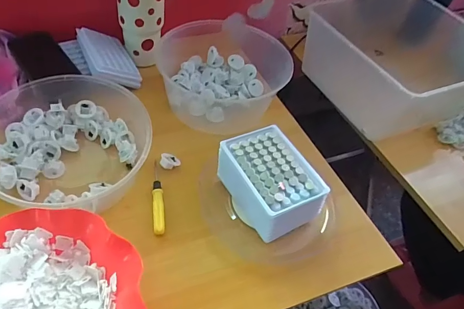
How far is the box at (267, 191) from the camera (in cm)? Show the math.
Edges: (230, 138), (303, 225)
Real size across the view ~ 16.0 cm
Apparent size = sqrt((303 - 230)**2 + (225 - 138)**2) = 114 px
Focal length ~ 350 px
Distance from the camera = focal length * real size / apparent size = 350 * 16.0 / 114 = 49.1 cm
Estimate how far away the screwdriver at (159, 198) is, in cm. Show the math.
Edges: (155, 159), (159, 235)
Real size across the view ~ 10.9 cm
Apparent size = sqrt((159 - 155)**2 + (235 - 159)**2) = 76 px
Distance from the camera = focal length * real size / apparent size = 350 * 10.9 / 76 = 50.2 cm
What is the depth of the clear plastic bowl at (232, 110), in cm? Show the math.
Edges: (155, 65), (293, 65)
Real size across the view ~ 26.1 cm
Apparent size = 293 - 155 = 138 px
Distance from the camera = focal length * real size / apparent size = 350 * 26.1 / 138 = 66.2 cm
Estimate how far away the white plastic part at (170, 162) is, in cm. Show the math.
Edges: (159, 162), (181, 162)
Real size across the view ~ 3.4 cm
Apparent size = 181 - 159 = 22 px
Distance from the camera = focal length * real size / apparent size = 350 * 3.4 / 22 = 54.1 cm
